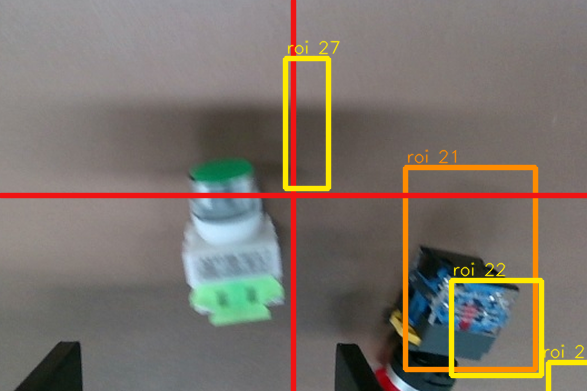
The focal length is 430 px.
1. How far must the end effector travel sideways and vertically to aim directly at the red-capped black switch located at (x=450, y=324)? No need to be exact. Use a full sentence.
The lateral and vertical move bringing the gripper in line with the red-capped black switch located at (x=450, y=324) is 102 millimeters right and 3 millimeters up.
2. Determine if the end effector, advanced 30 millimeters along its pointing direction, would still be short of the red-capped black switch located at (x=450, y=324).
no
